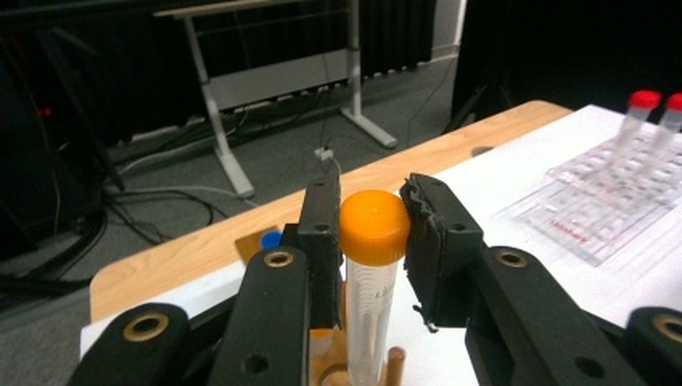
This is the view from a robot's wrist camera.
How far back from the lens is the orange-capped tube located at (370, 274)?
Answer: 93 mm
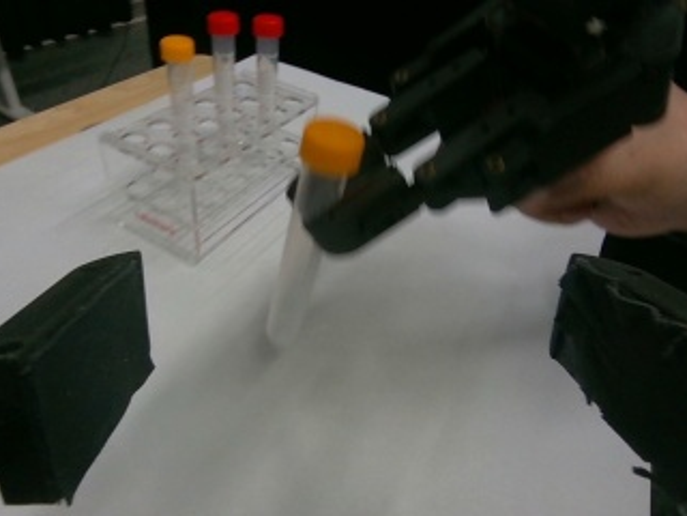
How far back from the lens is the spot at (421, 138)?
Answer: 200 mm
